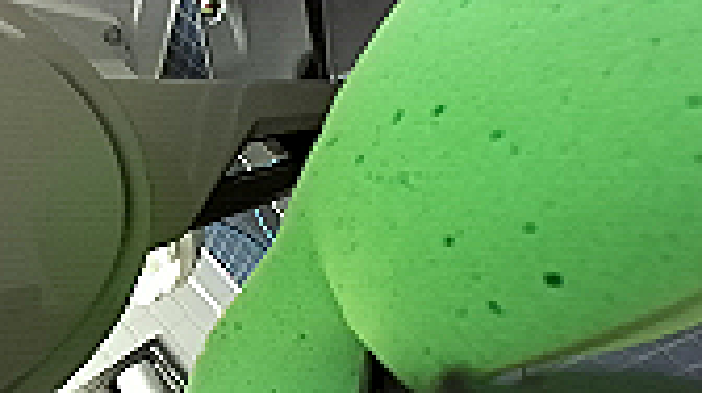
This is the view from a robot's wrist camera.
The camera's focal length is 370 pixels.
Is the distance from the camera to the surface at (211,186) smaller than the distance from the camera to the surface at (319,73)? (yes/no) Yes.
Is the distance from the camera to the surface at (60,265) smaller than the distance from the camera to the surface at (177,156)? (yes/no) Yes.
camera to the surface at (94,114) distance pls 0.115 metres.
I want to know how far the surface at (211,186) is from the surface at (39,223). 0.087 metres.
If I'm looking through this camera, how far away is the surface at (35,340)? 0.103 metres.
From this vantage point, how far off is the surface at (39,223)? 0.104 metres.
